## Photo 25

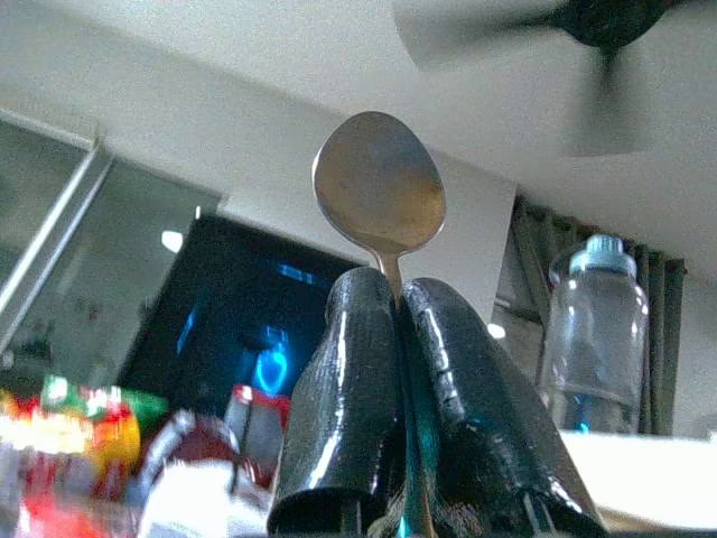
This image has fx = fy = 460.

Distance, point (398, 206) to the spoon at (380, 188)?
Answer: ~7 millimetres
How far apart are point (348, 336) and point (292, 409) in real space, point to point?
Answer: ~13 millimetres
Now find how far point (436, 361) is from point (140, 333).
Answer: ~687 millimetres
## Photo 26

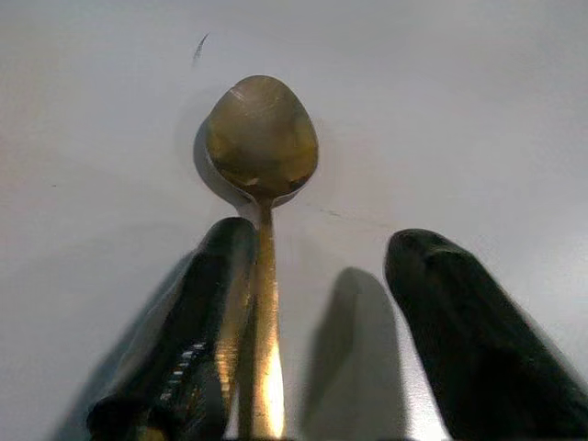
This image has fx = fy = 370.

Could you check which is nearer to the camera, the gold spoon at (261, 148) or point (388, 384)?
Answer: Point (388, 384)
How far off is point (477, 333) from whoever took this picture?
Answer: ~63 millimetres
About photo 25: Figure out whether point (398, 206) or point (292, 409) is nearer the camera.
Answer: Point (292, 409)
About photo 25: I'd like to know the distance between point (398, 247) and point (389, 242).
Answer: ~3 millimetres
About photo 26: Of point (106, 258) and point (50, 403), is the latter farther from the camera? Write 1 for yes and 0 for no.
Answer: 0
